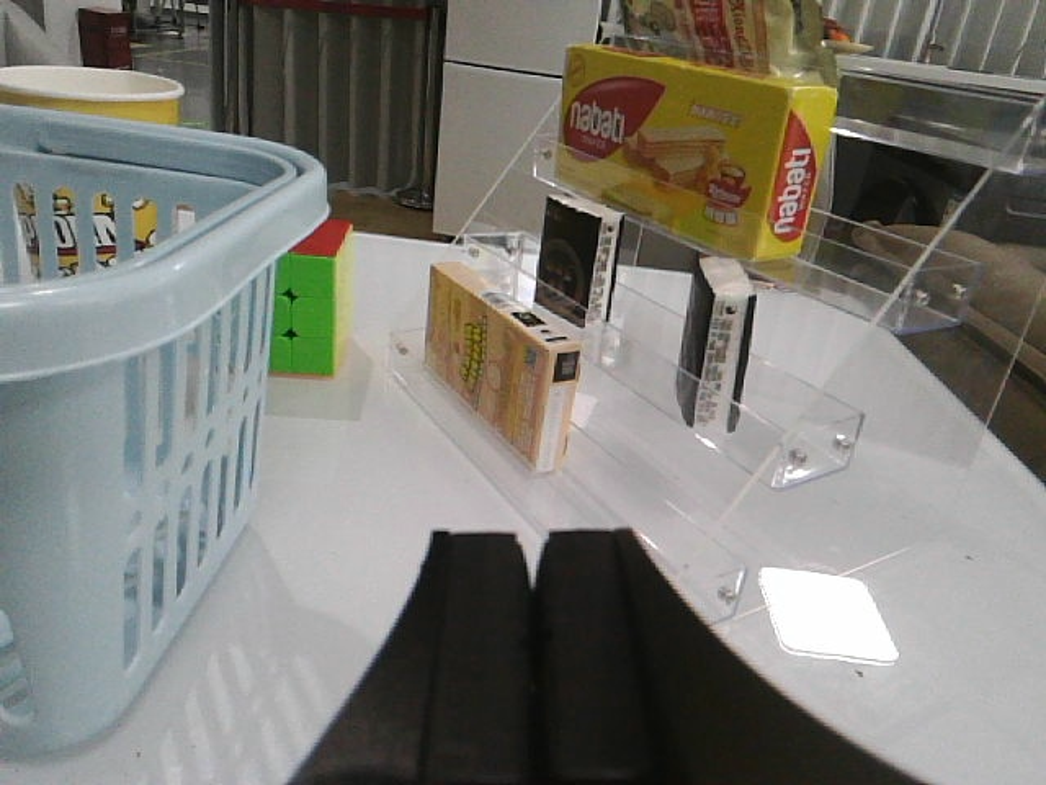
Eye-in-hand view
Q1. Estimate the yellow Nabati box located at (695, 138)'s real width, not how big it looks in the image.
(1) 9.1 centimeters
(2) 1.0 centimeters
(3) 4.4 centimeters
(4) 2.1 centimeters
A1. (1)

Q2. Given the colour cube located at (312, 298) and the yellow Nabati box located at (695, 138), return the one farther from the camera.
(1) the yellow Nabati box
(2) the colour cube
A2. (2)

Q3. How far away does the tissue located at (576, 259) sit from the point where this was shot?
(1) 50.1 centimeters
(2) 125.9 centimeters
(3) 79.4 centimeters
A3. (1)

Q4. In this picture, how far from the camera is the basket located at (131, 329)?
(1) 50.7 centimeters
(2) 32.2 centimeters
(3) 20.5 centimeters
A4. (3)

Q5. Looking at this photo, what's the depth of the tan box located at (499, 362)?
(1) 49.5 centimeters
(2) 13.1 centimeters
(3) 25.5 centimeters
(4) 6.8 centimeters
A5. (1)

